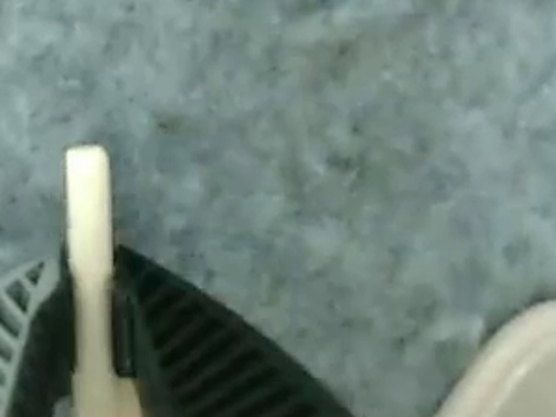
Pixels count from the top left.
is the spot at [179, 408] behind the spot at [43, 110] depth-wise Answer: no
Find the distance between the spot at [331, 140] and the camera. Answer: 14.3 cm
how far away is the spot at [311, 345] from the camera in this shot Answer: 15.3 cm
